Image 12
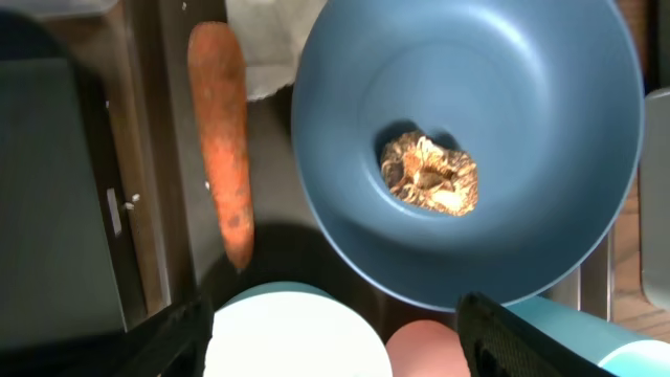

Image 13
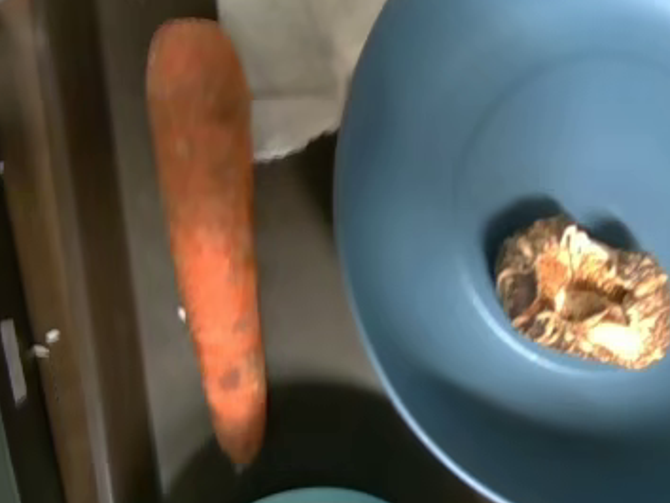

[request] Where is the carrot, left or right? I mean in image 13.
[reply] Left
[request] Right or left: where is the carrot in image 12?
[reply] Left
